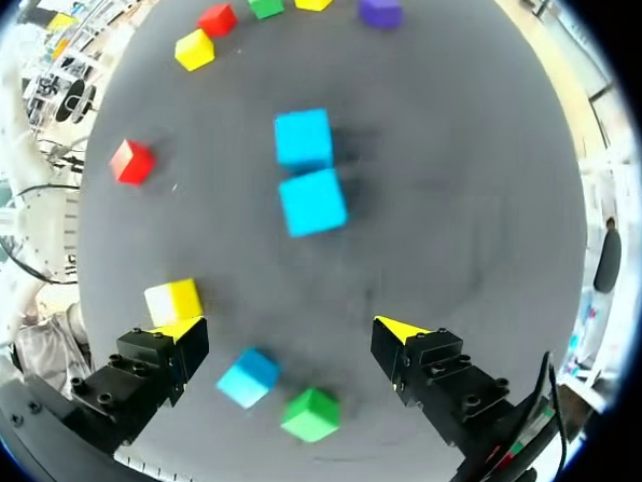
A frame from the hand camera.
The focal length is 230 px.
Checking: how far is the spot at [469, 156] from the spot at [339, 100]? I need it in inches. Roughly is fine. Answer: 4 inches
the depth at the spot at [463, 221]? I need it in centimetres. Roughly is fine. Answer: 14 centimetres
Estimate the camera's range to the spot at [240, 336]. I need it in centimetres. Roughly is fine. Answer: 16 centimetres
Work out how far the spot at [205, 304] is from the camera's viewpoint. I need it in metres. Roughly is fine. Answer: 0.16 metres
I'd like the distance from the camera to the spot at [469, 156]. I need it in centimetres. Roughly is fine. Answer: 14 centimetres
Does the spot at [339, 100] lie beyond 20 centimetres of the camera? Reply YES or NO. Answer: NO
